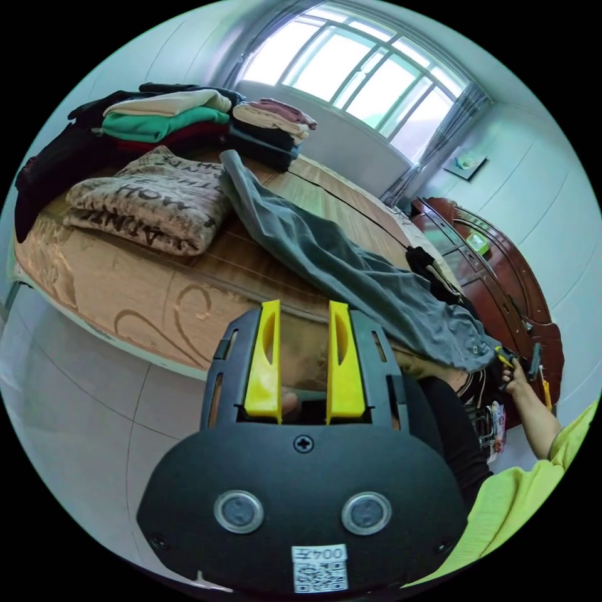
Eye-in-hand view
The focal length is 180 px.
(1) Pixel 230,285 to pixel 209,342, how far?
A: 8 centimetres
B: 4 centimetres
C: 15 centimetres
D: 2 centimetres
Solution: A
(2) need distance pixel 404,369 to pixel 404,422
A: 15 centimetres
B: 33 centimetres
Solution: B
(3) I want to know how far pixel 230,285 is from the camera.
A: 10 centimetres
B: 21 centimetres
C: 44 centimetres
Solution: B
